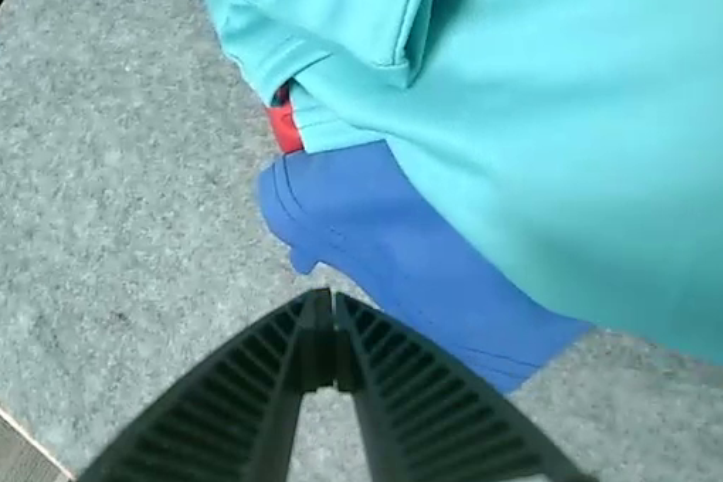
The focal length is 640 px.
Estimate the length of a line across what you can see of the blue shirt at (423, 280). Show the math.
True size ≈ 13.5 cm
Edge pixels: (284, 156), (529, 376)
Size in the image = √((529 − 284)² + (376 − 156)²) = 329 px
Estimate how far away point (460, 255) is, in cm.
22.3
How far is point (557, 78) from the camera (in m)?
0.192
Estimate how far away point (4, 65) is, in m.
0.352
